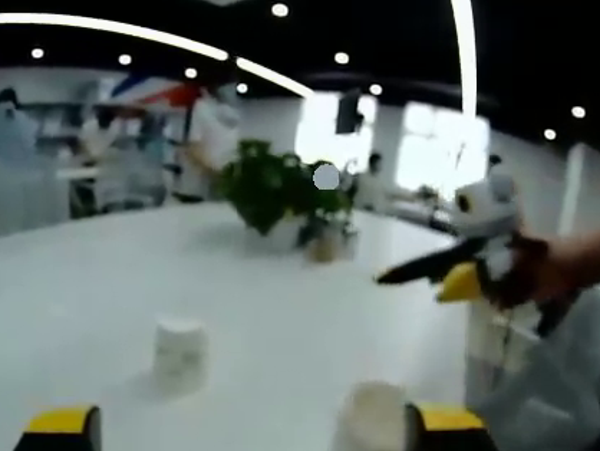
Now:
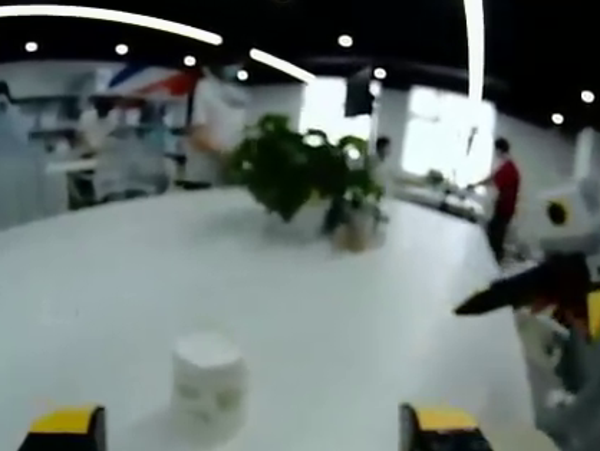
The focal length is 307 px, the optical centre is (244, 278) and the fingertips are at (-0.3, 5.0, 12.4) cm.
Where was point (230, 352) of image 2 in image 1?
[197, 323]
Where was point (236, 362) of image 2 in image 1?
[199, 329]
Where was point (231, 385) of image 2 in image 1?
[194, 348]
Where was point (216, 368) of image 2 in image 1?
[184, 333]
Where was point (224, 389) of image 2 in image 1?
[188, 350]
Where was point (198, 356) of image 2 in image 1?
[172, 326]
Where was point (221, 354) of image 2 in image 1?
[190, 324]
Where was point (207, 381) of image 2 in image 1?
[176, 342]
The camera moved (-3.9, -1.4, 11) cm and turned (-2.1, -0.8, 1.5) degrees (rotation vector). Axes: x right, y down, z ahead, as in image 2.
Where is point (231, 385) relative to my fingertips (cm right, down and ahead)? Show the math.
In image 1: (194, 348)
Lens distortion: small
With the camera's turn undone = (194, 348) rotated by (2.1, 0.8, -1.5) degrees = (200, 337)
Disparity in y = 337 - 385 = -48 px
Pixels from centre = 337 - 278 = 59 px
Depth = (focal length * move down - pixels from centre * move ahead) / disparity = (307 * (-1.4) - 59 * 11) / (-48) = (-429.8 - 649) / (-48) = -1078.8 / (-48) = 22.5 cm
Right of the camera: about -1.0 cm
Down from the camera: about 8.2 cm
From the fingertips = (right, down, depth) - fingertips = (-1.0, 8.2, 22.5) - (-0.3, 5.0, 12.4) = (-0.7, 3.2, 10.1) cm
Would closing now pinch that exact spot? no
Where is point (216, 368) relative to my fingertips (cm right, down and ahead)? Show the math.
In image 1: (184, 333)
Lens distortion: small
With the camera's turn undone = (184, 333) rotated by (2.1, 0.8, -1.5) degrees = (190, 323)
Disparity in y = 323 - 368 = -45 px
Pixels from centre = 323 - 278 = 45 px
Depth = (focal length * move down - pixels from centre * move ahead) / disparity = (307 * (-1.4) - 45 * 11) / (-45) = (-429.8 - 495) / (-45) = -924.8 / (-45) = 20.6 cm
Right of the camera: about -2.0 cm
Down from the camera: about 6.2 cm
From the fingertips = (right, down, depth) - fingertips = (-2.0, 6.2, 20.6) - (-0.3, 5.0, 12.4) = (-1.7, 1.2, 8.2) cm
Would closing now pinch that exact spot? no
